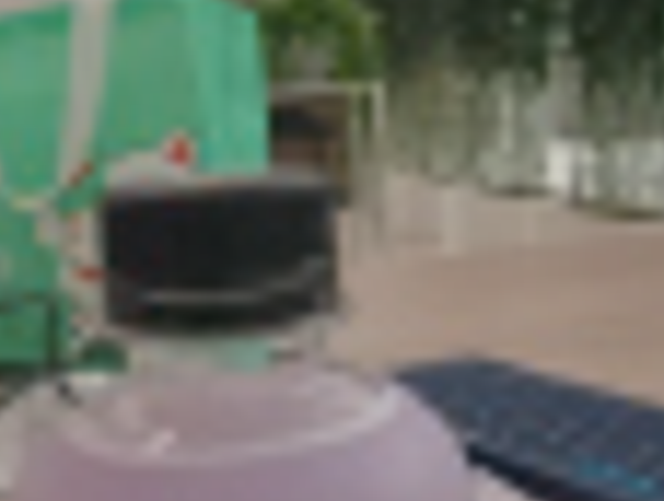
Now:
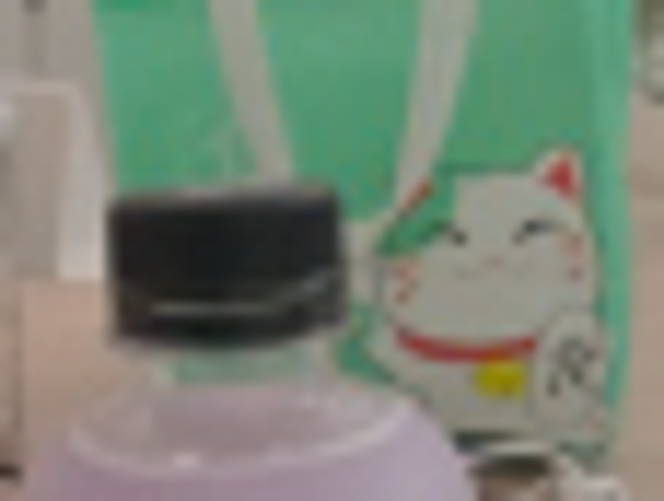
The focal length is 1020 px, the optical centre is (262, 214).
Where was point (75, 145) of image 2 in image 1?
out of view
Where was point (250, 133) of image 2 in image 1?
out of view
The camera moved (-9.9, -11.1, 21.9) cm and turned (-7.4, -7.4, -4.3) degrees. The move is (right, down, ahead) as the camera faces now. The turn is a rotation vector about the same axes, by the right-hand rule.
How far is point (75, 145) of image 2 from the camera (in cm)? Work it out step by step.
Same point in image 1: out of view, so can't triangulate
Estimated depth ≈ 98.5 cm
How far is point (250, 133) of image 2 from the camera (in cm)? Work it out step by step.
Same point in image 1: out of view, so can't triangulate
Estimated depth ≈ 46.4 cm
